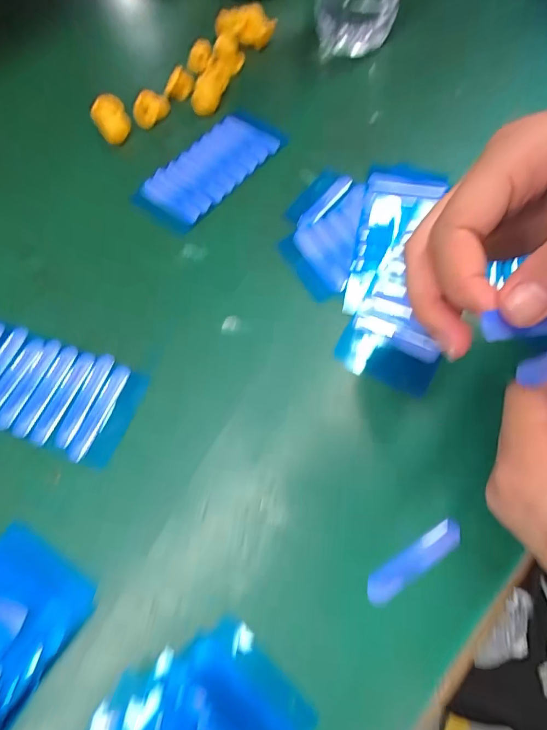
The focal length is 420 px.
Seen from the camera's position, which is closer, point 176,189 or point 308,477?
point 308,477

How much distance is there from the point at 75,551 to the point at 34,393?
0.300 feet

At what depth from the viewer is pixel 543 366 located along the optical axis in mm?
170

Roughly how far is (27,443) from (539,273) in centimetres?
24.6

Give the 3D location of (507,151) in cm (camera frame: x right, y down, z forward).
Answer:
(8.2, -7.4, 14.6)

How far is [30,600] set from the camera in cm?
18.6

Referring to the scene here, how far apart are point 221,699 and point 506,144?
0.781ft

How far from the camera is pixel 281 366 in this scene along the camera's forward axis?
0.796 feet

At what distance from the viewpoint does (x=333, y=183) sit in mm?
291

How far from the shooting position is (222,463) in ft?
0.743

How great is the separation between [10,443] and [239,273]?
0.160 meters

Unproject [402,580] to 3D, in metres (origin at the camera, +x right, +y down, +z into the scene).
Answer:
(0.059, 0.099, 0.192)

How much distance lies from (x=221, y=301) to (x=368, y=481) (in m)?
0.135

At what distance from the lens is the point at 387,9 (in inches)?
13.15

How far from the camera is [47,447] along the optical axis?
0.223 meters

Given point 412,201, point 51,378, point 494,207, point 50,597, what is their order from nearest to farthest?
point 494,207 → point 50,597 → point 51,378 → point 412,201

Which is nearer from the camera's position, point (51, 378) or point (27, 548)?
point (27, 548)

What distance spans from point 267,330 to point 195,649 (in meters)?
0.162

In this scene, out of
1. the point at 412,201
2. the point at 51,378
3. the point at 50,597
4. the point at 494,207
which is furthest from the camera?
the point at 412,201

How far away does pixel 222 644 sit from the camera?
0.610ft

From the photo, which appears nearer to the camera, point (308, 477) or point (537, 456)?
point (537, 456)

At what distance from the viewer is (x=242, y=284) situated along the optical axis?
0.260 m

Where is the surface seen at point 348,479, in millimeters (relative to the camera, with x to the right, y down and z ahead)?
(40, 61, 222)
